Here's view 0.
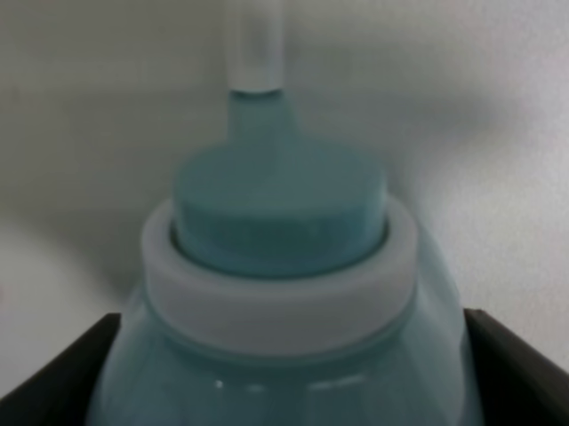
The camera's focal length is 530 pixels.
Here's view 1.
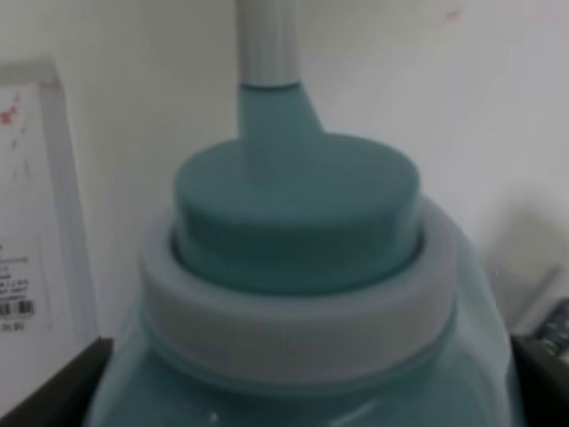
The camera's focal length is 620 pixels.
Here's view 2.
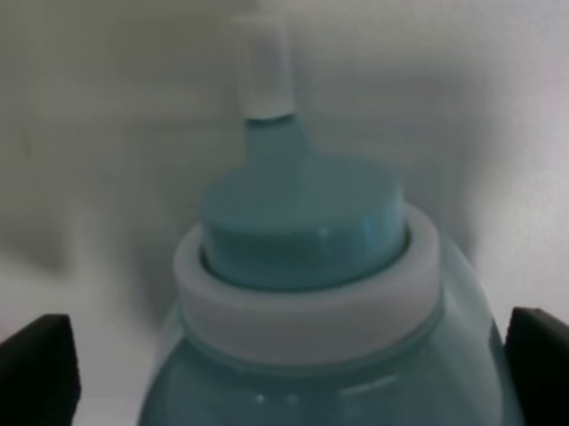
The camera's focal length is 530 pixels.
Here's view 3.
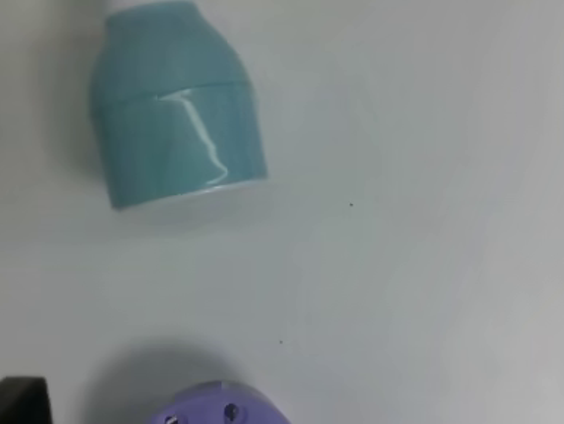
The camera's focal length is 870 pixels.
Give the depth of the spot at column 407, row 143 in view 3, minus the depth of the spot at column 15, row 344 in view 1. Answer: 11.7cm
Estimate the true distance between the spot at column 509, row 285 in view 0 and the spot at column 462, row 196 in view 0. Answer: ~2.9cm
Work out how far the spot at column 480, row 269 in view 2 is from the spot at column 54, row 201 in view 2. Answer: ~10.8cm
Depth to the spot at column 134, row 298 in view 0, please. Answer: ~14.7cm
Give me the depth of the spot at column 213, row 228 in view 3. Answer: ~40.0cm
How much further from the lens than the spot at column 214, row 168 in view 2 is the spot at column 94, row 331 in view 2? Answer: ~2.3cm
